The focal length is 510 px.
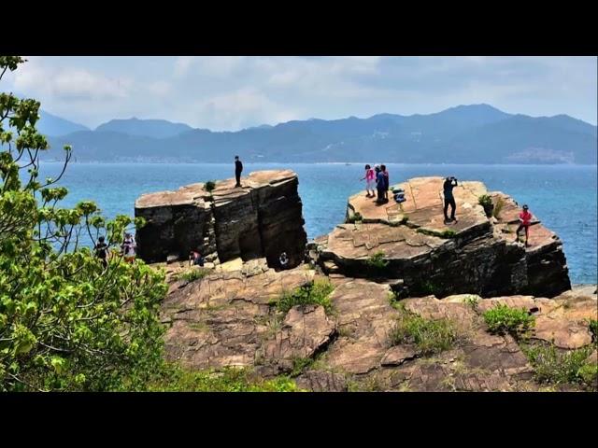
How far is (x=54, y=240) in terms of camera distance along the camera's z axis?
10.2 metres

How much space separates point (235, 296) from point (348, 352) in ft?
20.1

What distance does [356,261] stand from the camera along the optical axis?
21938 millimetres

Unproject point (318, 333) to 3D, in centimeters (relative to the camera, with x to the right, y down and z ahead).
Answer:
(61, 348, 1631)

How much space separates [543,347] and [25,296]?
13275 mm

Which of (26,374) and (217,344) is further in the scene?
(217,344)

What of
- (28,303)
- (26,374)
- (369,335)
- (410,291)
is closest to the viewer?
(28,303)

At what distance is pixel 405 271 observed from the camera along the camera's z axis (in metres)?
21.5

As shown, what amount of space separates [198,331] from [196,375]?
3.41 m

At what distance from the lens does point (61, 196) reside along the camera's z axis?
9.17 metres

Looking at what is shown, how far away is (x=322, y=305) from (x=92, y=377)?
8.88 meters

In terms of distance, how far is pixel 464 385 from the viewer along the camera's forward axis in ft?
42.5

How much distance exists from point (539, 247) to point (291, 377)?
1906 centimetres

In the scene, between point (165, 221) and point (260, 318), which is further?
point (165, 221)

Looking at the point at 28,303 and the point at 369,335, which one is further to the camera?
the point at 369,335

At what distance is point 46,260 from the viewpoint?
10.5 metres

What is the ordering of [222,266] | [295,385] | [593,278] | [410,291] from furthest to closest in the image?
1. [593,278]
2. [222,266]
3. [410,291]
4. [295,385]

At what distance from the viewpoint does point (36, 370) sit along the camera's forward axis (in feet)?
35.6

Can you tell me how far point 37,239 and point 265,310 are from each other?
10339 mm

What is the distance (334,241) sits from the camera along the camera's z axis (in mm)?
24797

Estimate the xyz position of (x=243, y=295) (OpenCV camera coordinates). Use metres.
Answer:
(-2.17, 2.79, 20.05)

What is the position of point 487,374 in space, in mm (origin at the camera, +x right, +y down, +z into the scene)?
(4873, 3905, 13305)

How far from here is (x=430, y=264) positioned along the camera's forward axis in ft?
72.4
